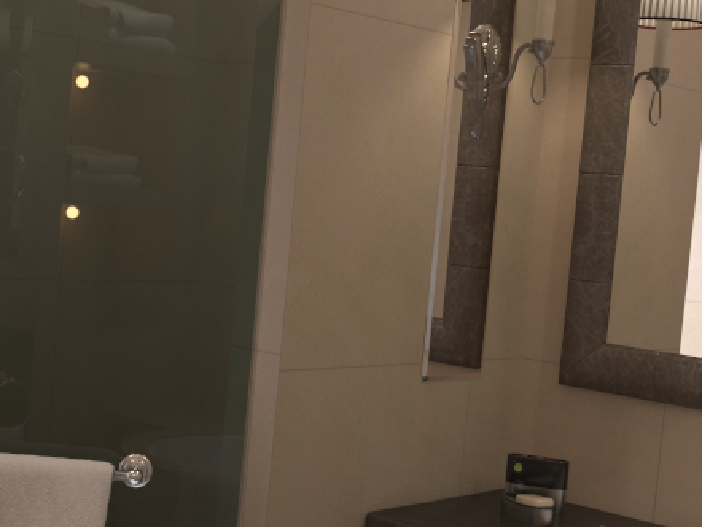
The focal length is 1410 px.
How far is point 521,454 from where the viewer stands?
114 inches

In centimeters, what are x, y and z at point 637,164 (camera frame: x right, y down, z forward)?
(57, -20, 288)

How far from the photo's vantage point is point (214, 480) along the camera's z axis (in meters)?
5.50

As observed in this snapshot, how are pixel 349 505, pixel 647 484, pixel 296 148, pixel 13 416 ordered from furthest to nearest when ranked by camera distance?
pixel 13 416 > pixel 647 484 > pixel 349 505 > pixel 296 148

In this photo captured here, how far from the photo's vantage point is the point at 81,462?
241cm

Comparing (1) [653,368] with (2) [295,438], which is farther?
(1) [653,368]

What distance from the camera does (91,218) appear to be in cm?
571

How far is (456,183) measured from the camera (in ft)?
9.22

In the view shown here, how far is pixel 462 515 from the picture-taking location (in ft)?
9.04

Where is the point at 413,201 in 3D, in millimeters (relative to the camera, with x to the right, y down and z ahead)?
(117, -118, 2716)

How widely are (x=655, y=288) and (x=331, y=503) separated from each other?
2.57ft

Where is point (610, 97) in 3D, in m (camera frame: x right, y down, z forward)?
(0.52, -0.33, 2.90)

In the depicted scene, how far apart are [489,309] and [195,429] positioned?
2.85 m

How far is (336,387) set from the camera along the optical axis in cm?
259

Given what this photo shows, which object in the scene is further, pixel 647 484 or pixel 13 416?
pixel 13 416

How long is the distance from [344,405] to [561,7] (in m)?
1.00

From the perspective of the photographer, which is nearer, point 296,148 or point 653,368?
point 296,148

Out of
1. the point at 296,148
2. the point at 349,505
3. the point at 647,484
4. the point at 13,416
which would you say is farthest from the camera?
the point at 13,416

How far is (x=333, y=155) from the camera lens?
8.27 feet

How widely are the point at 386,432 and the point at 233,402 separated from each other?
2.22m

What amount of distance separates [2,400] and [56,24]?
5.19 feet

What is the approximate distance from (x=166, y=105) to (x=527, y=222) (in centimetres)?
309

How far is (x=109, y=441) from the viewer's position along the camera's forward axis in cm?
554
